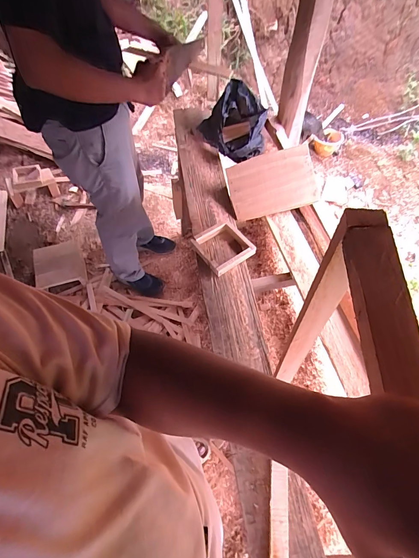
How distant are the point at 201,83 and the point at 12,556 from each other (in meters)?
2.55

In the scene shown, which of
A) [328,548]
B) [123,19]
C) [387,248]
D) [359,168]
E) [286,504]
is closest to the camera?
[387,248]

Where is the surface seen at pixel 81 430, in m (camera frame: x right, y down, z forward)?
(-0.095, 0.115, 0.229)

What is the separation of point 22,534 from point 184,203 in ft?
5.16

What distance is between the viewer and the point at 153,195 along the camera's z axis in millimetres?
2069

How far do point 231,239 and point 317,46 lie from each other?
69.4cm

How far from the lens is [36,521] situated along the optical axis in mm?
173

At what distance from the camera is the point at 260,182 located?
1092 mm

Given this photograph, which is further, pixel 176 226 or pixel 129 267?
pixel 176 226

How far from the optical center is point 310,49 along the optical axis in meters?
1.10

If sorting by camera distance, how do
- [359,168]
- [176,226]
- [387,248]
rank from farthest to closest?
[359,168] → [176,226] → [387,248]

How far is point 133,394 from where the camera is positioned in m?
0.31

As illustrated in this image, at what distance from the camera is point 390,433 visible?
0.18 meters

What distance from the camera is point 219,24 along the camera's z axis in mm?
2314

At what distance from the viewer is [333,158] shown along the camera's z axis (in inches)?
100.63

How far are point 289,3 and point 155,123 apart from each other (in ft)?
3.74

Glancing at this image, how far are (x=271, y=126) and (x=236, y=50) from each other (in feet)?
4.48

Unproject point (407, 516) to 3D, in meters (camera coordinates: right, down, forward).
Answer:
(0.116, 0.140, 0.163)

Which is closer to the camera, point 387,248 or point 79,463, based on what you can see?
point 79,463

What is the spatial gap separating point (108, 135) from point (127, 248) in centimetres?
50.5

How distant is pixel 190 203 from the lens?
1.13m

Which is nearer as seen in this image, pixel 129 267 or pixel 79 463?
pixel 79 463

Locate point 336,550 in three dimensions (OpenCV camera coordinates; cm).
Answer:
(42.1, 90.0, 91.7)
